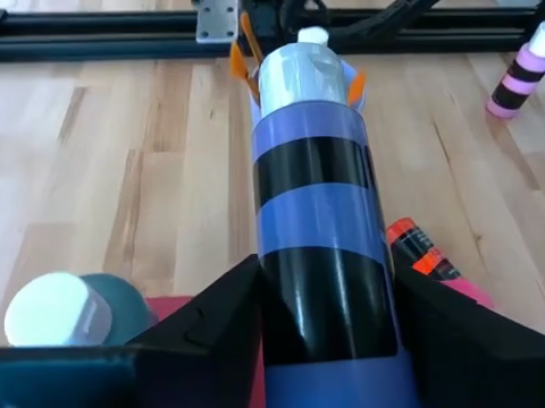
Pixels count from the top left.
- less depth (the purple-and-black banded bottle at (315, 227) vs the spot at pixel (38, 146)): the purple-and-black banded bottle at (315, 227)
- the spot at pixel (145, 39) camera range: 17.7 in
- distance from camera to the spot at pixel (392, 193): 13.7 in
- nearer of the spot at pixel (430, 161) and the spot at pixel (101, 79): the spot at pixel (430, 161)
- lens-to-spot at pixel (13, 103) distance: 16.3 in
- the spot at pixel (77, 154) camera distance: 14.7 in
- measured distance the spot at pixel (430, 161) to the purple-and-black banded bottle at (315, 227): 12.8 in
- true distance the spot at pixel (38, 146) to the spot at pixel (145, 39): 7.0 in
